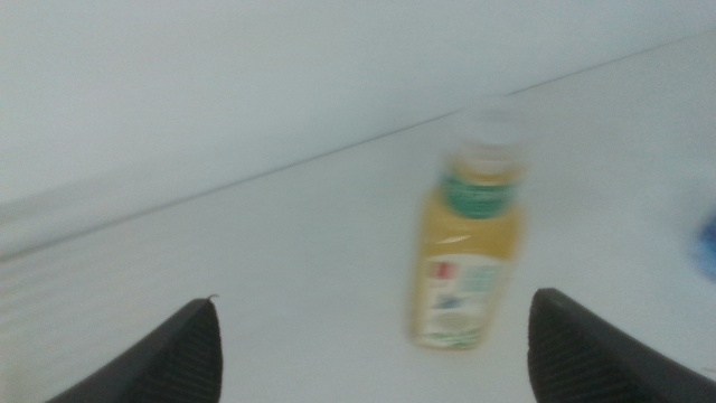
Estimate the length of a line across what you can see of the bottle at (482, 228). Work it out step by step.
True span: about 5.7 cm
Edge pixels: (423, 220), (519, 234)
Span in the image = sqrt((519 - 423)^2 + (234 - 220)^2) = 97 px
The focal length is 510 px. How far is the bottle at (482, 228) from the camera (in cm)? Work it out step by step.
Distance from the camera = focal length * true span / span in the image = 510 * 5.7 / 97 = 30.0 cm
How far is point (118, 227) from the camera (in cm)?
48.2
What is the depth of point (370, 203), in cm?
48.9
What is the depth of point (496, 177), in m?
0.26
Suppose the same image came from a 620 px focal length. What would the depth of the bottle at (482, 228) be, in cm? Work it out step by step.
Distance from the camera = focal length * true span / span in the image = 620 * 5.7 / 97 = 36.4 cm
